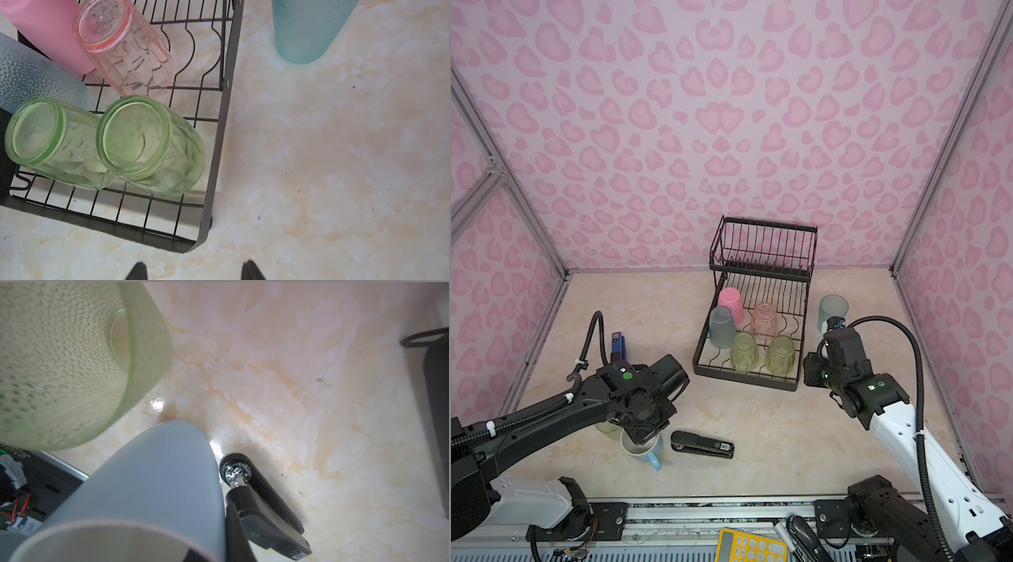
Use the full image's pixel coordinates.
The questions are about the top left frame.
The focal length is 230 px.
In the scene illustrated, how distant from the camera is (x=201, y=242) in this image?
200 mm

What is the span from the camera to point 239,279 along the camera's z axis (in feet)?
0.761

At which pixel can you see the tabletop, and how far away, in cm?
(359,170), 24.8 cm

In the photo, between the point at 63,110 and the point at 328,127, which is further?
the point at 328,127

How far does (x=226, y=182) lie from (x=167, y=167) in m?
0.102

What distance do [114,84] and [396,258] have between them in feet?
1.045

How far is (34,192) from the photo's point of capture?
0.286 metres

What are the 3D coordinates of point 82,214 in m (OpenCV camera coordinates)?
(-0.184, 0.091, 0.265)

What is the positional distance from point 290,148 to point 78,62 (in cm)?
28.4

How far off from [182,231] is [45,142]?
0.531ft

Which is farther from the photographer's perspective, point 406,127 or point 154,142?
point 406,127

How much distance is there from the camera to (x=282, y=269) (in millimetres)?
231

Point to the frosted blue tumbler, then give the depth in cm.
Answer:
(315, 2), 19.0 cm

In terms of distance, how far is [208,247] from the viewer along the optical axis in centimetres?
24.3

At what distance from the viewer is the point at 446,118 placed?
9.91 inches

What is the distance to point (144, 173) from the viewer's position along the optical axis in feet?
0.518

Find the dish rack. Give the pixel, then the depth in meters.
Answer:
[215, 153], 0.210 meters

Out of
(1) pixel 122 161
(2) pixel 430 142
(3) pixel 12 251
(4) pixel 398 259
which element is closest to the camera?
(1) pixel 122 161

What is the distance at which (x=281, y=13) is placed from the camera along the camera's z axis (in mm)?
221

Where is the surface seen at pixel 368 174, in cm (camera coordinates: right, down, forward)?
(14.0, 3.3, 24.6)
